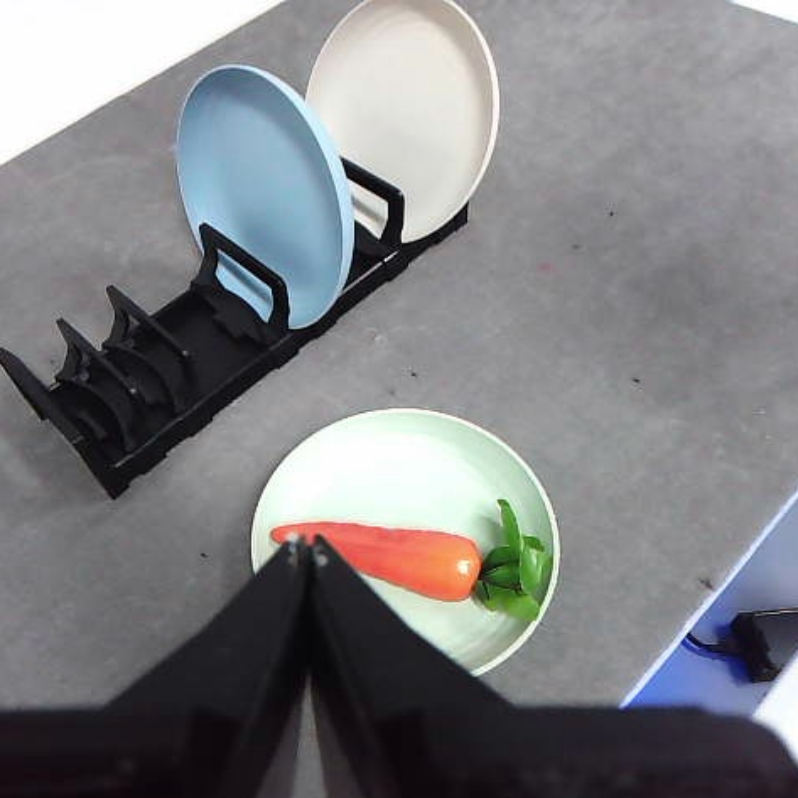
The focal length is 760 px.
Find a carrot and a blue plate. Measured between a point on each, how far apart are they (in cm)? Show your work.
Carrot: at (422, 560), depth ≈ 47.2 cm
Blue plate: at (262, 177), depth ≈ 60.6 cm
Gap across the image ≈ 29.6 cm
Depth gap = 60.6 - 47.2 = 13.4 cm
Straight-line distance = √(gap across the image² + depth gap²) = √(29.6² + 13.4²) = 32.5 cm
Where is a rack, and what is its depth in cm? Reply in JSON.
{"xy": [127, 397], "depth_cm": 59.1}
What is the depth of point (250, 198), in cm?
62.6
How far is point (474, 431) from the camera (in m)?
0.535
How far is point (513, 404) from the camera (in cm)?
58.5
